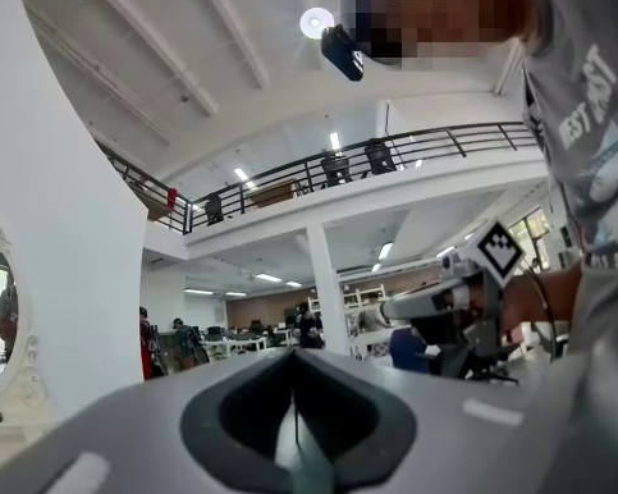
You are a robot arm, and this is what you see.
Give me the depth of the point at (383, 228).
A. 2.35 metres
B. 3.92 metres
B
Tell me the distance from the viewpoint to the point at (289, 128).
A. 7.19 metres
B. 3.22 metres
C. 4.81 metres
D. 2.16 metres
C
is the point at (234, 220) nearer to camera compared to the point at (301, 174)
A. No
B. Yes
B
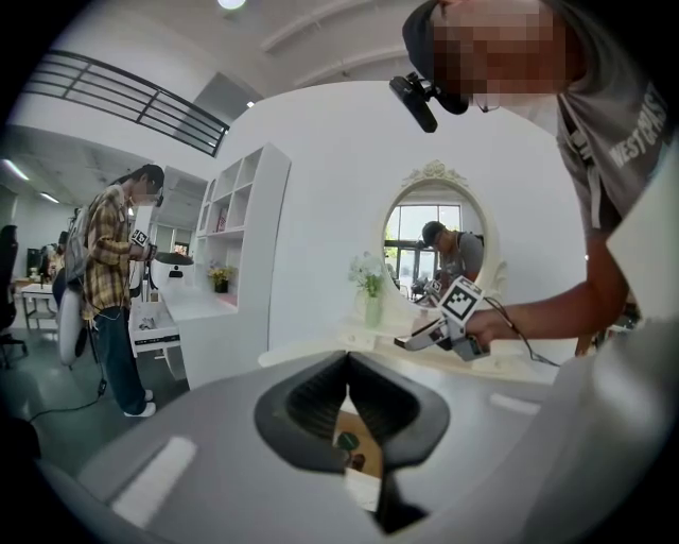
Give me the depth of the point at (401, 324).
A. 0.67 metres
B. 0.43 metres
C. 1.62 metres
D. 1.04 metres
A
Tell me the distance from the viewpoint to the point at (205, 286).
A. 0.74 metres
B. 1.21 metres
B
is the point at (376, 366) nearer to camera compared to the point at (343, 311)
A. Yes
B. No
A
